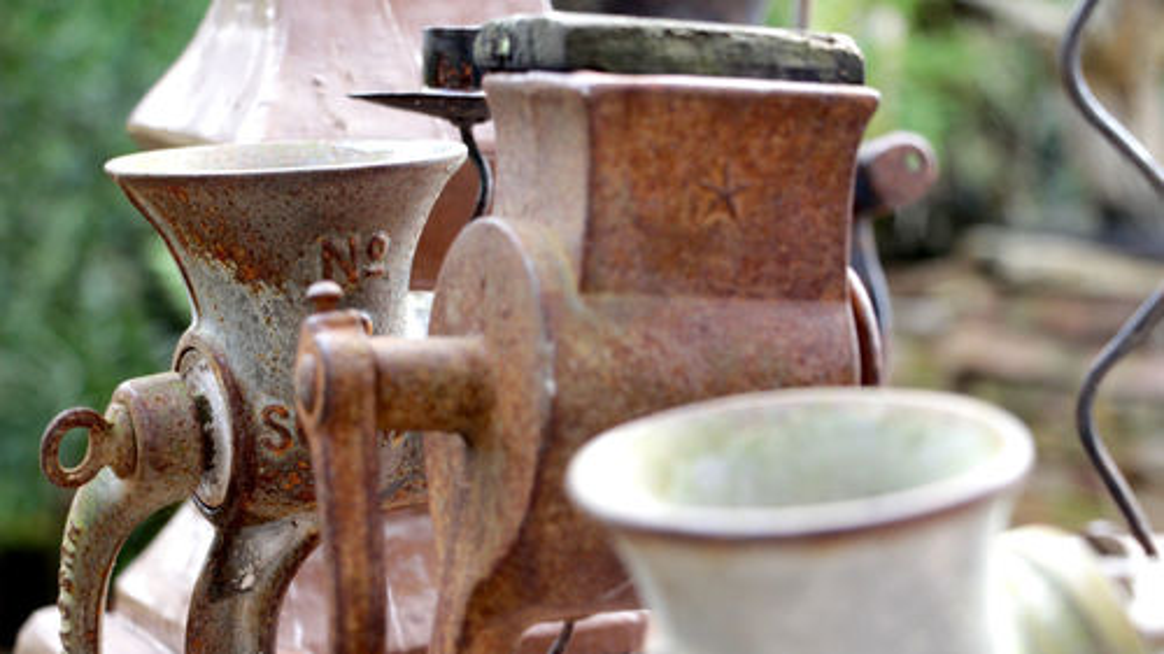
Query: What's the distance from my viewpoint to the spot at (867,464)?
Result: 476 millimeters
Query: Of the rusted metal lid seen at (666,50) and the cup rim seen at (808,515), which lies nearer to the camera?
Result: the cup rim
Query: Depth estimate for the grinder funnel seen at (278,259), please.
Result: 616 millimeters
